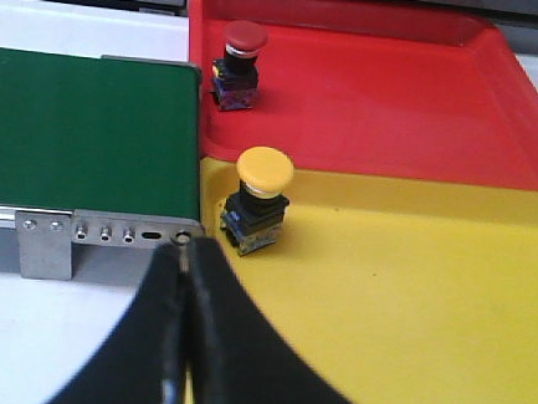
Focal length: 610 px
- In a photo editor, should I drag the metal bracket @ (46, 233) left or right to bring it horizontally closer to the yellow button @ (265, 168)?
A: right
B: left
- A
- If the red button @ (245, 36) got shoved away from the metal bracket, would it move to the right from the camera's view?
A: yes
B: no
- A
